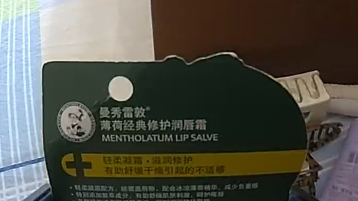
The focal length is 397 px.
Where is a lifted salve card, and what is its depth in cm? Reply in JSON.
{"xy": [172, 164], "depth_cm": 11.7}
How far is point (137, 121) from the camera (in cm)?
11.4
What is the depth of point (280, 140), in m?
0.117
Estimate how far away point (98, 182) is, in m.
0.119
